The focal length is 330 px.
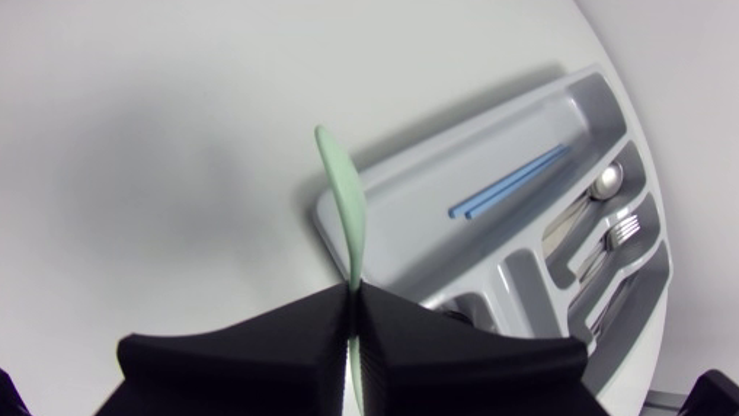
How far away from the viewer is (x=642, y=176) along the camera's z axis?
0.290m

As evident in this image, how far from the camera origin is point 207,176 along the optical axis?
19.2cm

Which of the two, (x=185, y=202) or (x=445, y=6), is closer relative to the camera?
(x=185, y=202)

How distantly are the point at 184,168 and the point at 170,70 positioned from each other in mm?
77

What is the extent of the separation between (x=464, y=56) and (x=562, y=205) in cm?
16.5

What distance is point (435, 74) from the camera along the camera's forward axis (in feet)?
0.872

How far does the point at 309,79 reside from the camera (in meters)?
0.226

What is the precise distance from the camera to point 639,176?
0.293 meters

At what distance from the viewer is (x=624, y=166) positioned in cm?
30.8

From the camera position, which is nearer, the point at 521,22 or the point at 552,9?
the point at 521,22

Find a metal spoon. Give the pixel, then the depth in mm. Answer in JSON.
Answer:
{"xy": [605, 181], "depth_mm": 303}

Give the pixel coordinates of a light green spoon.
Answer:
[342, 205]

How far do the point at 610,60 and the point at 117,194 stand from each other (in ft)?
2.275

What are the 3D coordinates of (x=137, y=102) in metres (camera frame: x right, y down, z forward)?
(-0.161, -0.073, 0.180)

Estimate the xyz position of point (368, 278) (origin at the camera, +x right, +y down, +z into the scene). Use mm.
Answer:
(0, 47, 216)

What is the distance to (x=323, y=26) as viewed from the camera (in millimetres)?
238

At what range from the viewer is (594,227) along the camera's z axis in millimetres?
279

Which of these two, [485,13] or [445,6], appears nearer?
[445,6]

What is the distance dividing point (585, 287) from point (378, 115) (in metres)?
0.270
